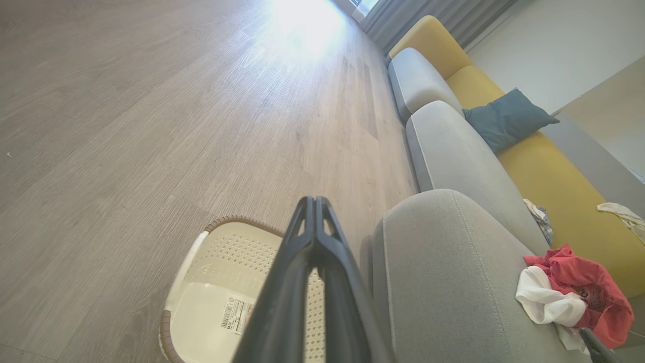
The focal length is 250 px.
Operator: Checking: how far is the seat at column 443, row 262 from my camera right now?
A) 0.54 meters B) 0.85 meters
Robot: A
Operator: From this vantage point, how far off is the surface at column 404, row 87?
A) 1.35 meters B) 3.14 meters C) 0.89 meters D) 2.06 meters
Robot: D
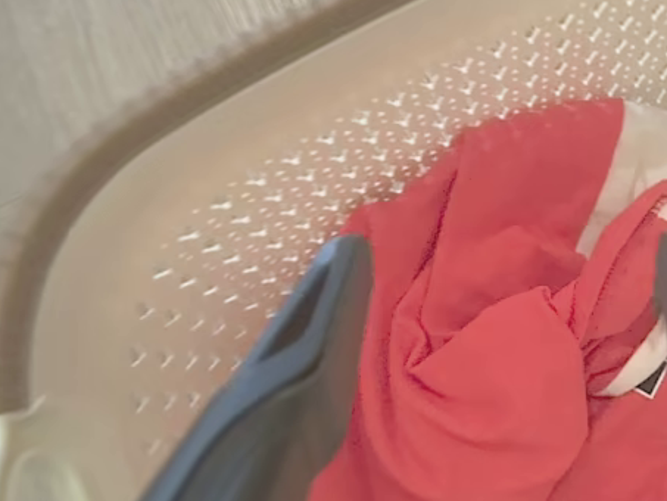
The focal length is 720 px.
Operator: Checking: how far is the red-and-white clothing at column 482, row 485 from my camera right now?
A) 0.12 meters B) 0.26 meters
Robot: B
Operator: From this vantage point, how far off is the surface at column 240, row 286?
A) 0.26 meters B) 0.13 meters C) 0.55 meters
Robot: A
